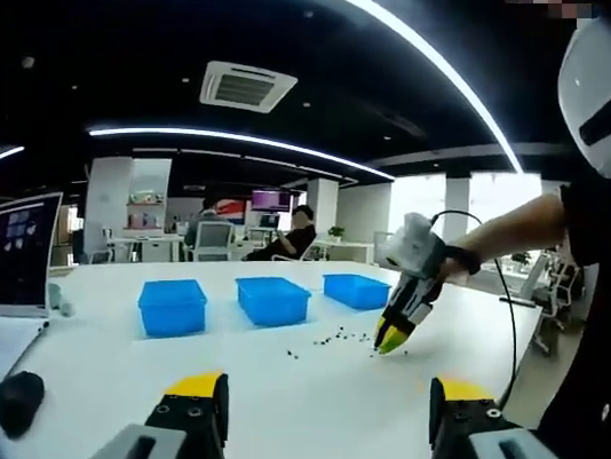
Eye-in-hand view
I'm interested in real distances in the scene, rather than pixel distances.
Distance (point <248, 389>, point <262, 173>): 197.6 inches.
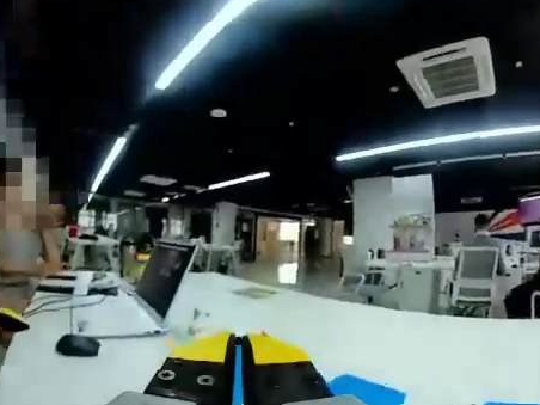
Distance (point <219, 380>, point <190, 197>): 206.5 inches.
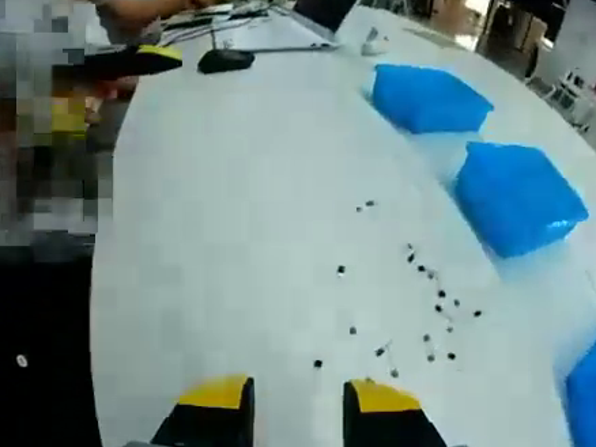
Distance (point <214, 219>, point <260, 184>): 2.2 inches.
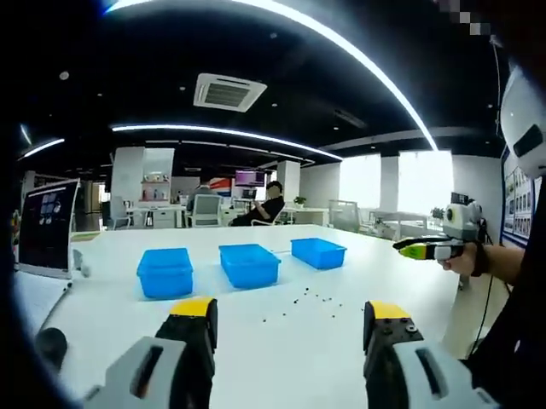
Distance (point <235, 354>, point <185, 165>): 205.0 inches.
